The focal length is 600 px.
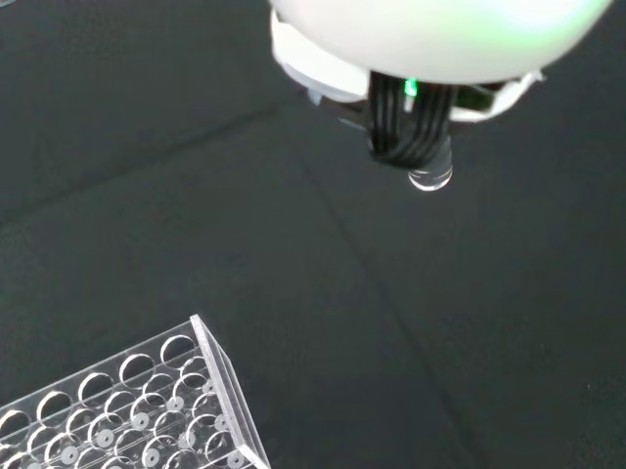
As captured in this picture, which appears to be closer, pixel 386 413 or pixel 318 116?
pixel 386 413

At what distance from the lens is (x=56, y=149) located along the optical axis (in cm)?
51.9

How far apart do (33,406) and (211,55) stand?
33.6 cm

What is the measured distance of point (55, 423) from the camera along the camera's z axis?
39.0cm

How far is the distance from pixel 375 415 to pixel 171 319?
156 mm

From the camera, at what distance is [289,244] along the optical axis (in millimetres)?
443

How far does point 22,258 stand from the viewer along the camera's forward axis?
46.3 cm

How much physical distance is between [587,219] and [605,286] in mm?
53

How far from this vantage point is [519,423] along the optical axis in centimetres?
36.0

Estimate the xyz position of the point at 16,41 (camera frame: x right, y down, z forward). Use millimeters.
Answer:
(-298, -194, 600)

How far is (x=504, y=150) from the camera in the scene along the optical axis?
465 mm

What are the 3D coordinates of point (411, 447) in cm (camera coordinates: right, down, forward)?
(5.7, 12.7, 35.9)

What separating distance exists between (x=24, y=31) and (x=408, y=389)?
0.517m

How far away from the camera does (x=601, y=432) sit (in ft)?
1.156

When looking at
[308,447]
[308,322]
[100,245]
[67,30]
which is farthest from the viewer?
[67,30]

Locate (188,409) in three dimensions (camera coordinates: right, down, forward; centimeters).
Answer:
(-8.1, 11.2, 38.4)

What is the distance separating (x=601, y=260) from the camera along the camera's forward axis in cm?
40.9

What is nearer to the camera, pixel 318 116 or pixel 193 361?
pixel 193 361

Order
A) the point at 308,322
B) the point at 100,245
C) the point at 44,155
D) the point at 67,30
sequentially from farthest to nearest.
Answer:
the point at 67,30, the point at 44,155, the point at 100,245, the point at 308,322

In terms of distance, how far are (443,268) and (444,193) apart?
2.50 inches

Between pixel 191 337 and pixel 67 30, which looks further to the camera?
pixel 67 30

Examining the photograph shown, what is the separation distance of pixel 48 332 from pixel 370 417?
0.768 ft

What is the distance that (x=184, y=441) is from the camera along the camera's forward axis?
37.3 cm
